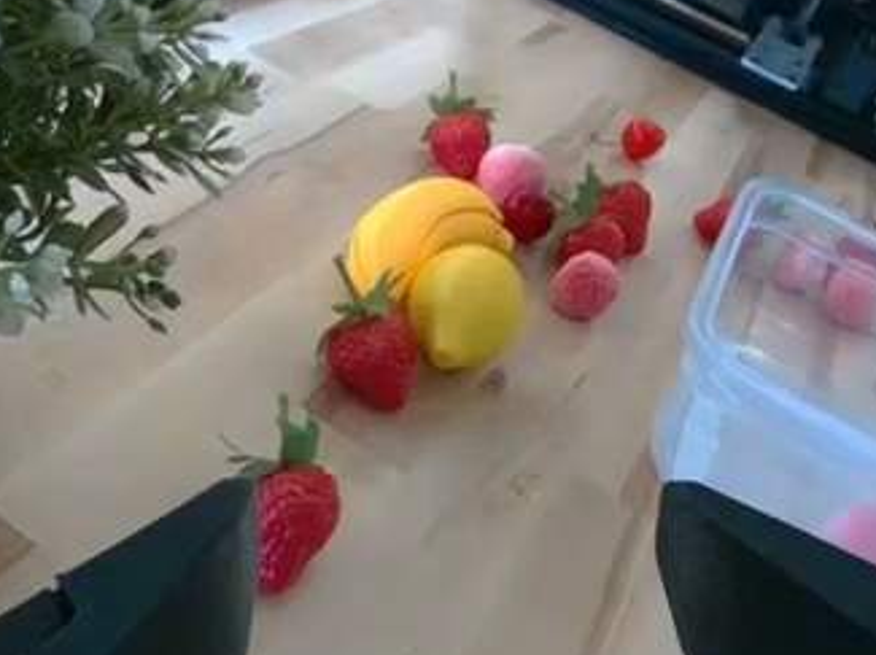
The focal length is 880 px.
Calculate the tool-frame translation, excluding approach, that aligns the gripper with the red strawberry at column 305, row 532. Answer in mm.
30 left; 64 down

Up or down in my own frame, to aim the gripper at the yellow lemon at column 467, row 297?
down

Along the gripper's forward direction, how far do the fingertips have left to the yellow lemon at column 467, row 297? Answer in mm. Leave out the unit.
201

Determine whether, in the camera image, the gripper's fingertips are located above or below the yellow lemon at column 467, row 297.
below

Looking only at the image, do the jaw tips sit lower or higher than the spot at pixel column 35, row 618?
higher

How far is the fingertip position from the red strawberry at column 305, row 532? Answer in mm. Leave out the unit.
125

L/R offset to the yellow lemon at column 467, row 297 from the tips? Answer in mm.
19 right

